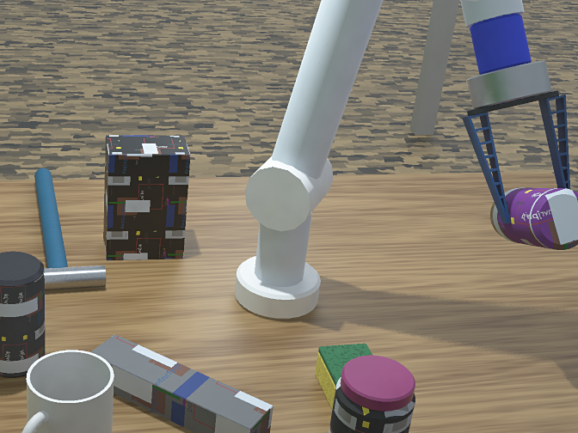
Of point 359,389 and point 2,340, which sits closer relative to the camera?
point 359,389

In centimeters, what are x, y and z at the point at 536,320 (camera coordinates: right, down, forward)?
(31.5, 13.3, 122.4)

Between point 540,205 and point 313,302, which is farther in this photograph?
point 313,302

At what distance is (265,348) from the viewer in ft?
3.624

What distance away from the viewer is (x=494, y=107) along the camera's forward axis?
1.023 meters

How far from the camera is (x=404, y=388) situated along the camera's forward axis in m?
0.901

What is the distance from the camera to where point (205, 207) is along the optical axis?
55.08 inches

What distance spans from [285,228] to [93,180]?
0.445 meters

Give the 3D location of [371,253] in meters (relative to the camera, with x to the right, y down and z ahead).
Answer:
(0.114, 0.052, 1.331)

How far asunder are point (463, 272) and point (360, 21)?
454mm

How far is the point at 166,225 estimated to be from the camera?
1231 millimetres

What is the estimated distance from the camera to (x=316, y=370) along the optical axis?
1063 mm

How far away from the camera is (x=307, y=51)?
103.5 centimetres

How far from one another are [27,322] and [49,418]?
16.4 cm

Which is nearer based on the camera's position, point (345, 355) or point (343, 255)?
point (345, 355)

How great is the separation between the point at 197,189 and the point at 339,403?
61.0 cm

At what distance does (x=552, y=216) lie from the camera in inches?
38.06
